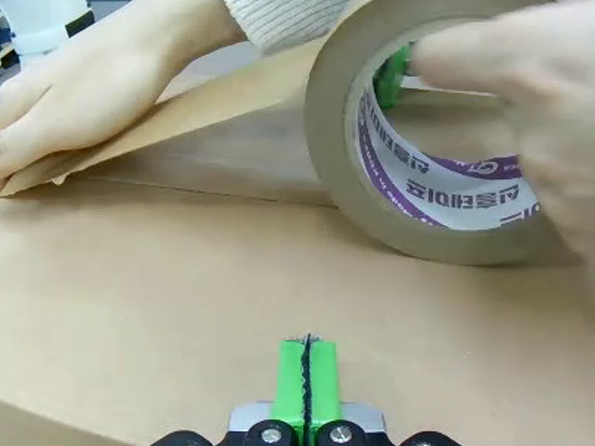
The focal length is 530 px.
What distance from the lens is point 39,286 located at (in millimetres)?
192

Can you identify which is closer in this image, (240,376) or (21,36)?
(240,376)

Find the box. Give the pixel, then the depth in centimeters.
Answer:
(146, 315), 18.1 centimeters

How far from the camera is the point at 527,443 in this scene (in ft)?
0.452

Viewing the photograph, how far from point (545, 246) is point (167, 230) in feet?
0.503

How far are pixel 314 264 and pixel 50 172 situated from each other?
14.1 centimetres

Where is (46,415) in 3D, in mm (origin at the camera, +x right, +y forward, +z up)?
(-86, 161, -66)

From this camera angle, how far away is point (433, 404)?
0.151m

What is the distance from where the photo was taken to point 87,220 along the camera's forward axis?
0.229 meters

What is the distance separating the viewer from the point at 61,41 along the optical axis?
60.7 cm

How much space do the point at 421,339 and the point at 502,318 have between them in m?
0.031

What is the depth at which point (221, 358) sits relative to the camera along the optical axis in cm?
16.7

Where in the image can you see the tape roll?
(339, 115)

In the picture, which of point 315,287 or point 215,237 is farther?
point 215,237

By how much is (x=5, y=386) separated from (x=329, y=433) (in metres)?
0.133

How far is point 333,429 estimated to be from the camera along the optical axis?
4.08 inches

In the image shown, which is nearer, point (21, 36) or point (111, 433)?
point (111, 433)

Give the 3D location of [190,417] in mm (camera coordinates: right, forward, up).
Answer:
(-32, 152, -59)

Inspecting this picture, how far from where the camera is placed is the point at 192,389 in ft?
0.522
